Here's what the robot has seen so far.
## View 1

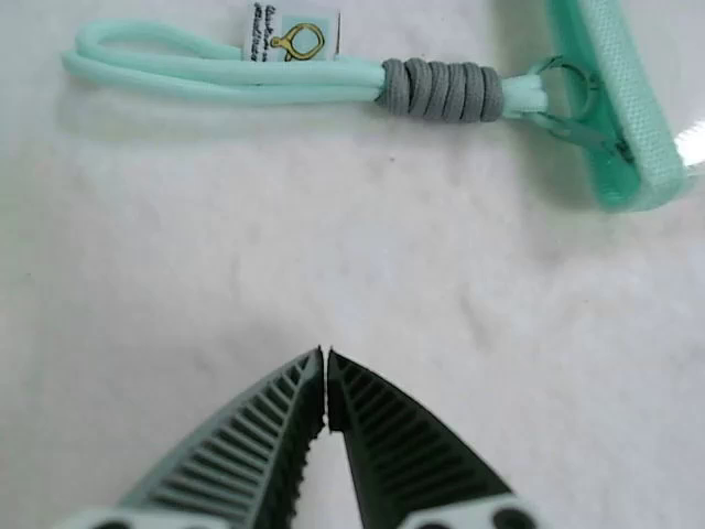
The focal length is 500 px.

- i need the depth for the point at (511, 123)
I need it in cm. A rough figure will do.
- 21 cm
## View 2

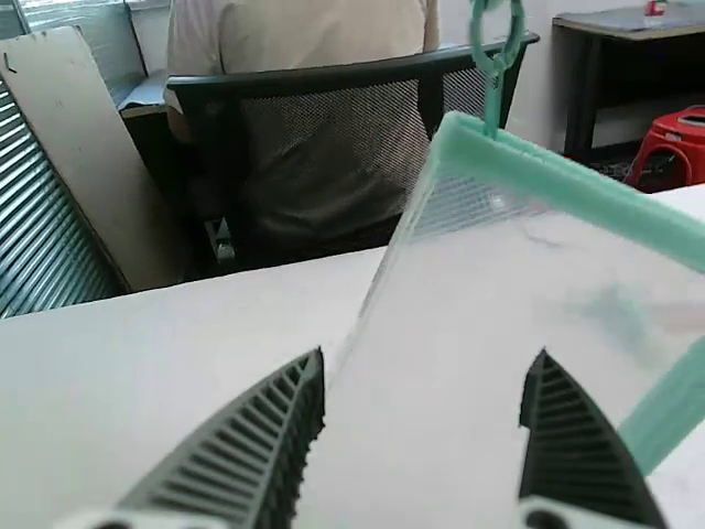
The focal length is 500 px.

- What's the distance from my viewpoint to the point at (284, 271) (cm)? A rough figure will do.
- 56 cm
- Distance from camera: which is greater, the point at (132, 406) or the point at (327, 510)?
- the point at (132, 406)
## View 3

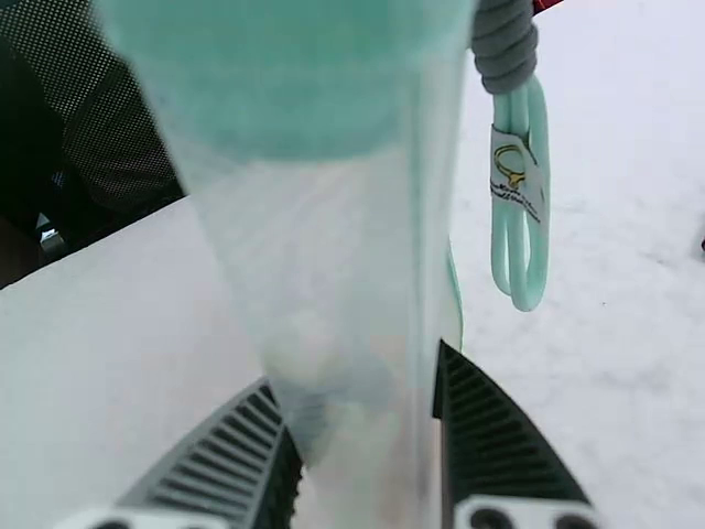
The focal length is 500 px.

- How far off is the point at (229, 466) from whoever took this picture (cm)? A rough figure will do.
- 9 cm
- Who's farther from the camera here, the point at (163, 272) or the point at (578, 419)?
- the point at (163, 272)
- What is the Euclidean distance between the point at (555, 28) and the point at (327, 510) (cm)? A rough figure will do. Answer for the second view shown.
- 236 cm
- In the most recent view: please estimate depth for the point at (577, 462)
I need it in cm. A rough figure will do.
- 19 cm
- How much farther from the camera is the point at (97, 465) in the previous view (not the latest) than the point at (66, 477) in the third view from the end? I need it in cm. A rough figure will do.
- 22 cm
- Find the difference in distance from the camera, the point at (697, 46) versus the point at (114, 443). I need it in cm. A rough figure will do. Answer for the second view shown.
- 175 cm
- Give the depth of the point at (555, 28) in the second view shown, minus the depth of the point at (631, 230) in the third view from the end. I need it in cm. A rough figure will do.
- 196 cm
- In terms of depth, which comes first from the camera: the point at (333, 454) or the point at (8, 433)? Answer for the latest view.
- the point at (333, 454)
